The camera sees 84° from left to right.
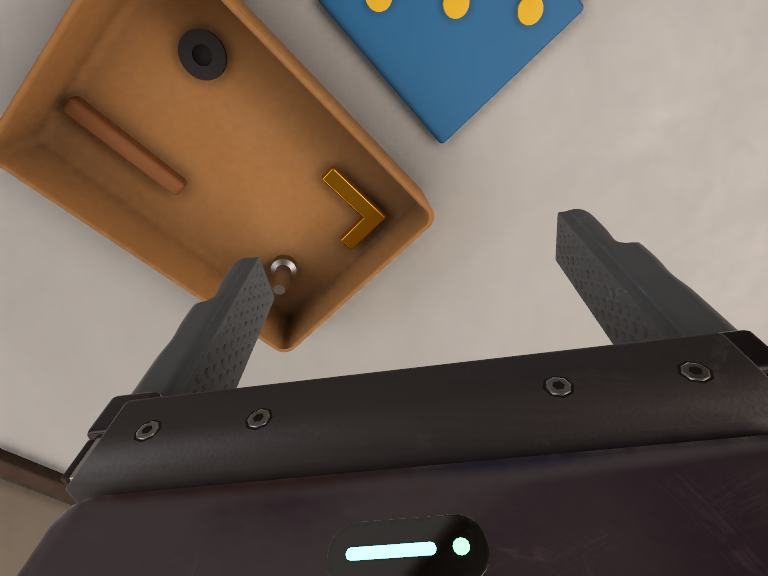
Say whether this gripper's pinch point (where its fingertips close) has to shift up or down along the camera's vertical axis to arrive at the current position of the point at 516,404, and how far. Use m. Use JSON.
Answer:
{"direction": "down", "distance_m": 0.030}

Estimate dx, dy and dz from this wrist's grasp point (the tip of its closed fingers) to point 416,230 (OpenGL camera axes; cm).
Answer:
(1.4, 2.8, -12.8)

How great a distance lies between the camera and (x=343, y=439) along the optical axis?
0.067 metres

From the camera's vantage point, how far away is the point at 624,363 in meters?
0.070

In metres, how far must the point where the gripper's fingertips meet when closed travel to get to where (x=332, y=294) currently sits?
0.176

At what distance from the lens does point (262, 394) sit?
0.258ft

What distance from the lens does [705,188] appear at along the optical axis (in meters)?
0.349

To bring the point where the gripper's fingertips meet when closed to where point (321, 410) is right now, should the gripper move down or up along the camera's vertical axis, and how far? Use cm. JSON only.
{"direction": "down", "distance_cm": 3.3}

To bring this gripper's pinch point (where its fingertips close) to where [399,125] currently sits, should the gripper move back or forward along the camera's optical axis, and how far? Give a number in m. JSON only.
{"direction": "forward", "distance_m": 0.138}

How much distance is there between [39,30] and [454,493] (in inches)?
13.53

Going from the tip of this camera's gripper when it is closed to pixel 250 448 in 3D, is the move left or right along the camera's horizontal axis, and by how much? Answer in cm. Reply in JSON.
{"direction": "left", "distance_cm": 3.0}

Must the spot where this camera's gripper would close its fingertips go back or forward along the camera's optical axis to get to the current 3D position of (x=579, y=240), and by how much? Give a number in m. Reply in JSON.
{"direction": "back", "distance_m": 0.029}

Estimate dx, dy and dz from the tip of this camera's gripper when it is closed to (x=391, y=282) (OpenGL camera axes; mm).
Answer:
(-2, -7, -202)

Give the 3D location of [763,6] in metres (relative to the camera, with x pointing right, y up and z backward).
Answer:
(0.254, 0.189, -0.285)

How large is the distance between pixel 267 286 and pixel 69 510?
107mm

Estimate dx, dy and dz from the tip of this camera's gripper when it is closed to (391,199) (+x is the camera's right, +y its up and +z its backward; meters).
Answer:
(-0.003, 0.056, -0.161)

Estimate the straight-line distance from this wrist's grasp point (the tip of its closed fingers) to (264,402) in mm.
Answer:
97

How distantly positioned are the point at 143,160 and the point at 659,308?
11.87 inches

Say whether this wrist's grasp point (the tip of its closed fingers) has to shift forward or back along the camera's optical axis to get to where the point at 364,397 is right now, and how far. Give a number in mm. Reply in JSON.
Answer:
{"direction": "back", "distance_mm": 89}

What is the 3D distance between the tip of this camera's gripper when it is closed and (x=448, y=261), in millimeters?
203
